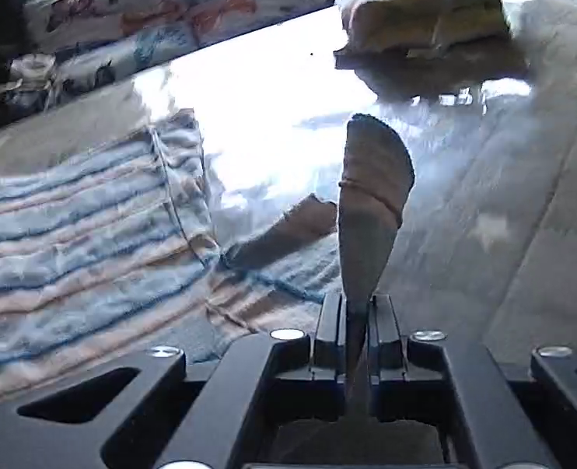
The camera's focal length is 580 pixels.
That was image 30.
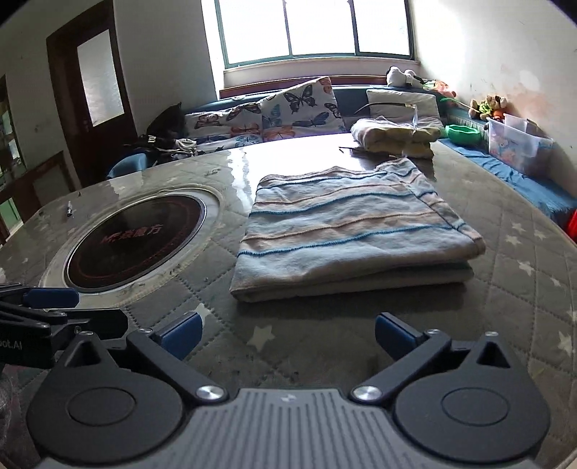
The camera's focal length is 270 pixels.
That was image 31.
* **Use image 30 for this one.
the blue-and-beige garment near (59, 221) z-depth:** 0.404 m
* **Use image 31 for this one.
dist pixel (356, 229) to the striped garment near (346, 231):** 0.008 m
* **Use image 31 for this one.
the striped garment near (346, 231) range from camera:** 0.225 m
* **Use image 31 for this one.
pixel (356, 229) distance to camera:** 0.222 m
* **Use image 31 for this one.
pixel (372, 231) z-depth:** 0.214 m
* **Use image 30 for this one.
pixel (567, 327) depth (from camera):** 0.211 m
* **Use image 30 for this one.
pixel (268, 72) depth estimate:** 0.516 m
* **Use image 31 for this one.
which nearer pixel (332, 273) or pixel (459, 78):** Pixel (332, 273)
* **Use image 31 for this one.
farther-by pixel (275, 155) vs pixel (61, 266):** 0.225 m
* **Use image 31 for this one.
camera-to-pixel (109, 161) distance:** 2.159 m
